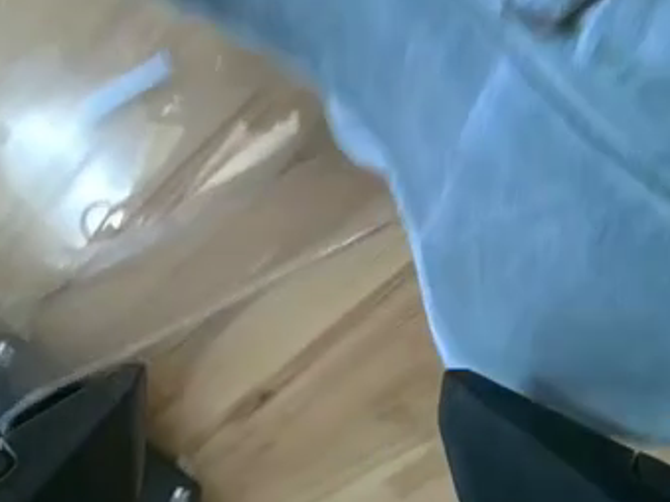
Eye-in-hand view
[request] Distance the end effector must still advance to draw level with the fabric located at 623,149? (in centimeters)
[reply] approximately 11.9 cm
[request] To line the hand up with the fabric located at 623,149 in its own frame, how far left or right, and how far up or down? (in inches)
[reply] right by 4.5 in, then up by 1.1 in
